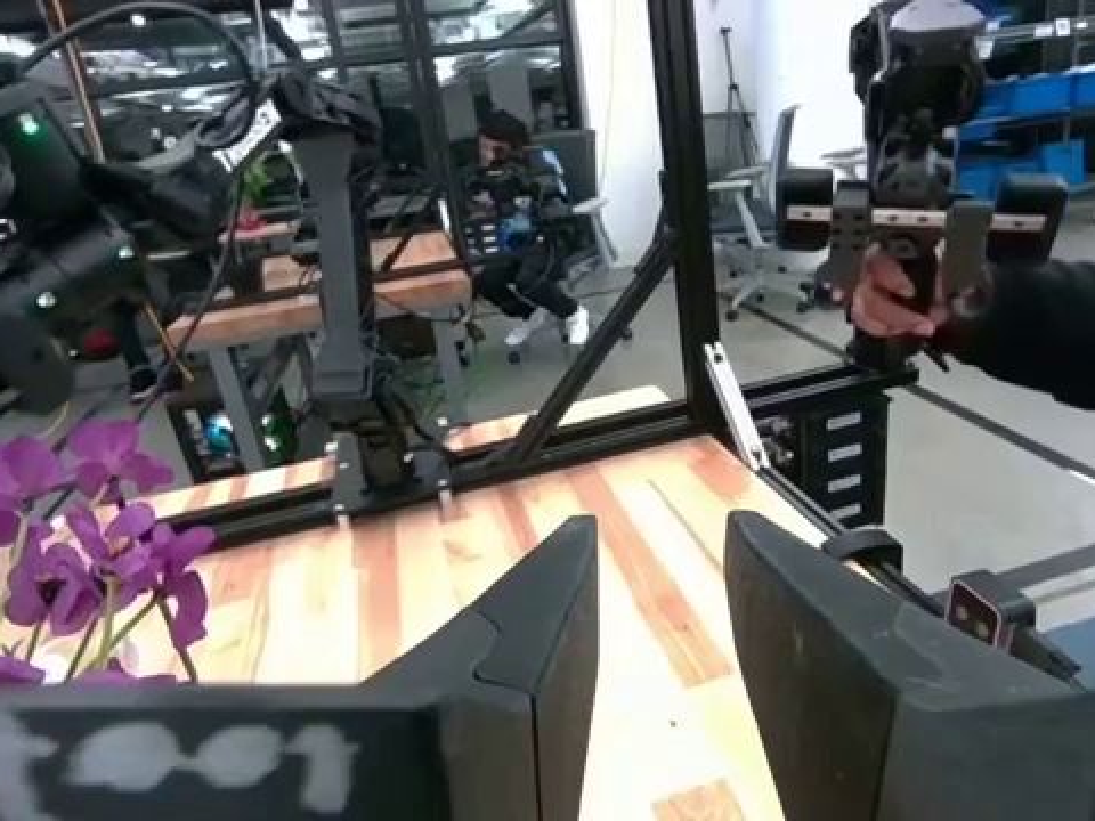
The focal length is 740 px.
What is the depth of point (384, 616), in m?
0.62
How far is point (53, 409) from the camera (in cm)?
38.6
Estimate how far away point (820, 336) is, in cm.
362.8
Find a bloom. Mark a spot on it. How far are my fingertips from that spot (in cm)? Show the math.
Where the fingertips would meet: at (668, 546), depth ≈ 11.0 cm
Bloom: at (14, 470), depth ≈ 21.0 cm
Ahead = object depth - fingertip depth = 21.0 - 11.0 = 10.0 cm
Right of the fingertips ≈ -17.8 cm
Down from the fingertips ≈ -0.4 cm
Total distance = sqrt(ahead^2 + right^2 + down^2) = sqrt(10.0^2 + (-17.8)^2 + (-0.4)^2) = 20.4 cm
